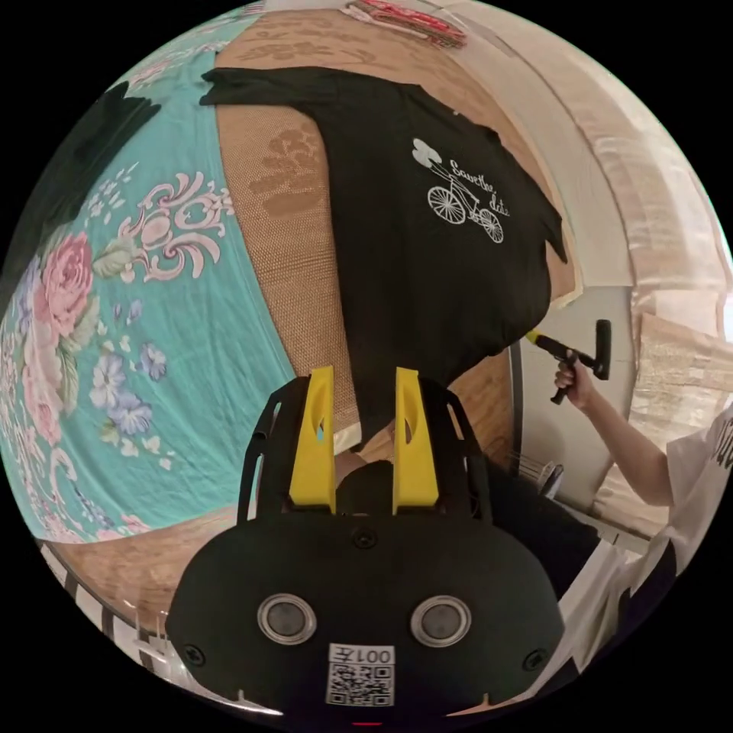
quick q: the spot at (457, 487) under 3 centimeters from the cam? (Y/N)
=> N
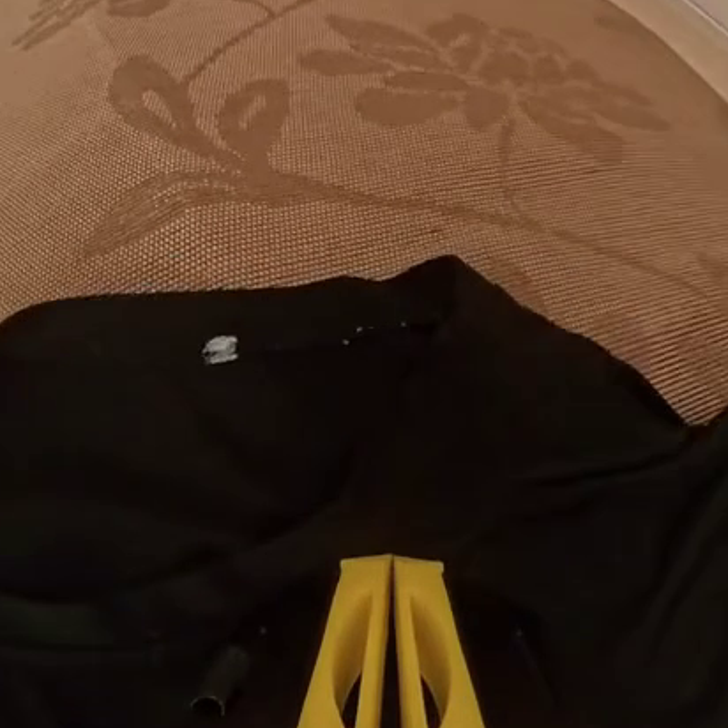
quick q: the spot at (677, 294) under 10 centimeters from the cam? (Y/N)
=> N
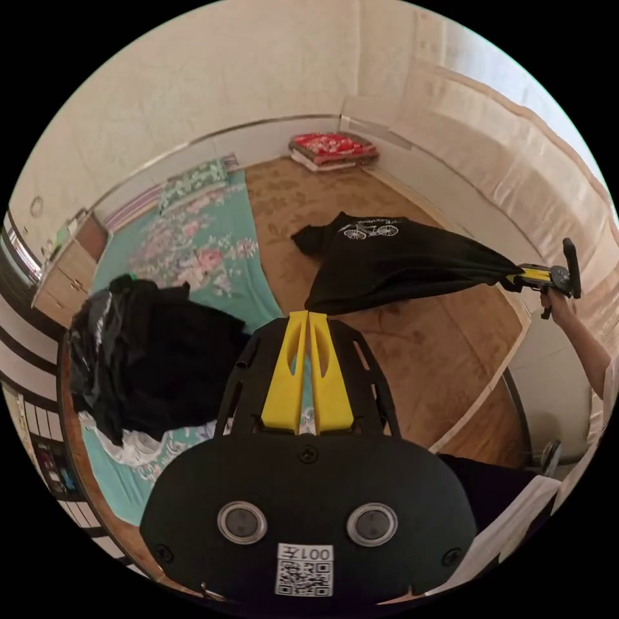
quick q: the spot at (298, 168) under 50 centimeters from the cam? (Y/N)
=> N
